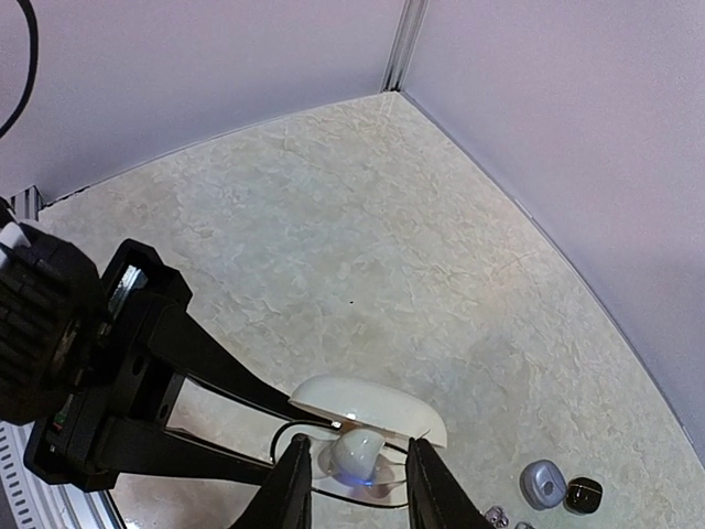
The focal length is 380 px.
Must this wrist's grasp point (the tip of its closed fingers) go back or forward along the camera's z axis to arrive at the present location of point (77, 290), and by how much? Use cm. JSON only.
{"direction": "back", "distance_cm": 4.1}

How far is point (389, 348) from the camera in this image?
0.430 metres

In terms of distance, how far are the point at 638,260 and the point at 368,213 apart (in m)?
0.419

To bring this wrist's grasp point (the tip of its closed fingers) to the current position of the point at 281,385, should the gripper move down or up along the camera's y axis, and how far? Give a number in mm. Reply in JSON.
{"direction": "down", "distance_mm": 79}

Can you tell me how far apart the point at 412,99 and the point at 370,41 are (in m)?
0.153

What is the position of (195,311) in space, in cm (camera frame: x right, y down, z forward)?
(-18.5, 5.7, 41.1)

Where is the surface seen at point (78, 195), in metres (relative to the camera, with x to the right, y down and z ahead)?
(-0.423, -0.103, 0.464)

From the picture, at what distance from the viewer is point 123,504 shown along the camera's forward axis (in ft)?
0.919

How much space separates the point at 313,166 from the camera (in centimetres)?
56.4

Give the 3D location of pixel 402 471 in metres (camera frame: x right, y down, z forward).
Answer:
(0.016, 0.071, 0.114)

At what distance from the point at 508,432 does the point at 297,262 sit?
33.5cm

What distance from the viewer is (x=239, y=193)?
514 millimetres

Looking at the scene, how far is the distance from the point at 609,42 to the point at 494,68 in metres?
0.213

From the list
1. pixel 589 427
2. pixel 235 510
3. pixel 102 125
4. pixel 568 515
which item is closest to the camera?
pixel 235 510

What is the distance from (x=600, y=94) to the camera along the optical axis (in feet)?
1.343

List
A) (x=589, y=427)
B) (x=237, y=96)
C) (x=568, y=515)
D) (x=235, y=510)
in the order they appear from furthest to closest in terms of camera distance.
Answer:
(x=237, y=96)
(x=589, y=427)
(x=568, y=515)
(x=235, y=510)

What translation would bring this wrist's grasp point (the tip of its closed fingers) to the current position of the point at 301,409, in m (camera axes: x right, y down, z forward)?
(-0.019, -0.004, 0.025)

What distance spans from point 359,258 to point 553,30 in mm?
442

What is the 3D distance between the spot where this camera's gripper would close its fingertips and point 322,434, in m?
0.025

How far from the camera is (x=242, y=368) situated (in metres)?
0.129

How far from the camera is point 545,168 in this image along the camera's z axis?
54.4 cm

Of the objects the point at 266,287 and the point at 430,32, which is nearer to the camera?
the point at 266,287

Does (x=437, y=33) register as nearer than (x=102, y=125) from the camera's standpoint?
No

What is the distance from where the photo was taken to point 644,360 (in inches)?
19.07

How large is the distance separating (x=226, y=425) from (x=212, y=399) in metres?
0.033

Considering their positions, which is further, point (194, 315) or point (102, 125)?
point (102, 125)

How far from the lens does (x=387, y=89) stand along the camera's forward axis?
76.2 cm
